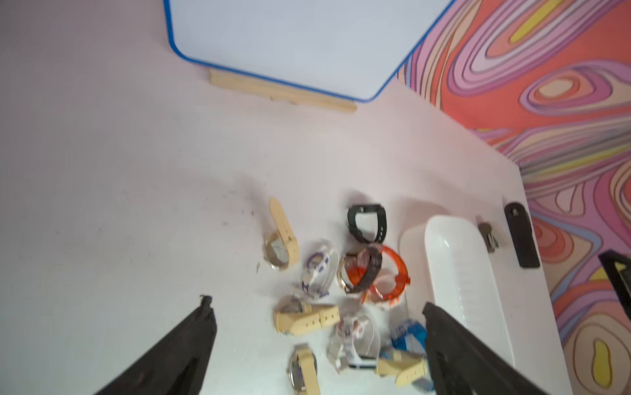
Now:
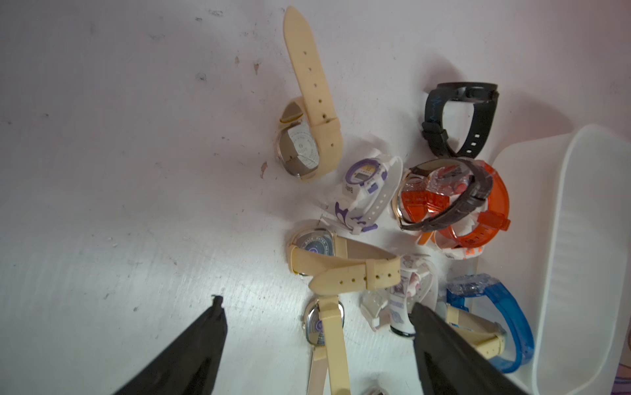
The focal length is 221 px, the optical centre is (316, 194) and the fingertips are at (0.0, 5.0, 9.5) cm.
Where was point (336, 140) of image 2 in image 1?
[296, 248]
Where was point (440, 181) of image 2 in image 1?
[362, 259]
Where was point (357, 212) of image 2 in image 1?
[316, 286]
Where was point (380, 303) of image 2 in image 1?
[338, 348]
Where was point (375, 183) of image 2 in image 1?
[321, 266]
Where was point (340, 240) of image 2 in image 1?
[307, 306]
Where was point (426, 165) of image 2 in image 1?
[352, 251]
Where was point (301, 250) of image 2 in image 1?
[283, 314]
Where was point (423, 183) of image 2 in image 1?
[355, 261]
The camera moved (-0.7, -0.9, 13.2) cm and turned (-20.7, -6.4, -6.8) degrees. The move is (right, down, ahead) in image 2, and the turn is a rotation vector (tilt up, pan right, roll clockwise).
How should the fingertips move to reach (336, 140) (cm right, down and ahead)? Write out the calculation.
In image 1: (296, 248)
Lens distortion: small, but non-square pixels can throw off triangulation
Depth by eye ≈ 11.6 cm
Right of the camera ≈ 1.1 cm
Down from the camera ≈ -2.6 cm
From the fingertips = (right, down, depth) - fingertips = (1.1, -2.6, 11.6) - (0.0, 5.0, 9.5) = (1.1, -7.6, 2.1) cm
Would the fingertips close on that exact spot? no
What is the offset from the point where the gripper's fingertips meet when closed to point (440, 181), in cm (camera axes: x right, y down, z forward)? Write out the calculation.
In image 1: (362, 259)
Lens distortion: small
Corrected for the turn = (362, 259) rotated by (20.7, 6.4, 6.8) degrees = (383, 184)
Disparity in x = 383 - 440 = -57 px
Pixels from centre = 383 - 316 = 67 px
Depth = (focal length · move right - pixels from centre · move ahead) / disparity = (221 · (-0.7) - 67 · 13.2) / (-57) = (-154.7 - 884.4) / (-57) = -1039.1 / (-57) = 18.2 cm
Right of the camera = (x - centre x) · depth / focal length = (440 - 316) · 18.2 / 221 = 10.2 cm
Down from the camera = (y - centre y) · depth / focal length = (181 - 194) · 18.2 / 221 = -1.1 cm
From the fingertips = (right, down, depth) - fingertips = (10.2, -1.1, 18.2) - (0.0, 5.0, 9.5) = (10.2, -6.1, 8.7) cm
Would the fingertips close on that exact spot? no
